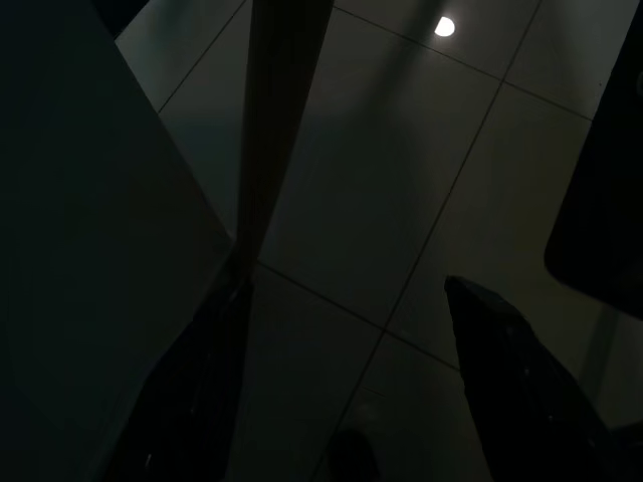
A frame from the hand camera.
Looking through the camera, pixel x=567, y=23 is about 87.6 centimetres away.
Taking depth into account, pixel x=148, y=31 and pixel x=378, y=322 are 78.7 centimetres apart.
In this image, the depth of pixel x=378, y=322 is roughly 70.5 centimetres.
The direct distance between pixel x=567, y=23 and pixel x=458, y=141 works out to 38.2 centimetres.
